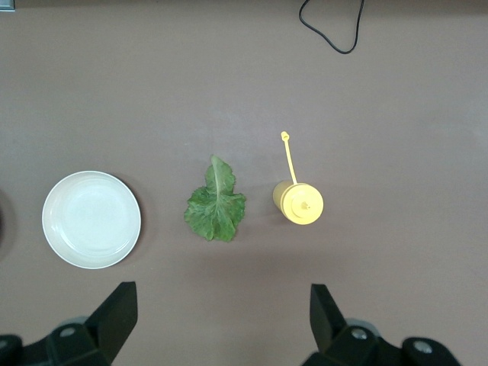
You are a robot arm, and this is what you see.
If the yellow squeeze bottle @ (300, 202) had been mistakenly moved to exactly where the lettuce leaf is, which way would it need to go back in the image, left or right? Right.
If the yellow squeeze bottle @ (300, 202) drifted to the right in the image, would it gain clearance from the lettuce leaf? Yes.
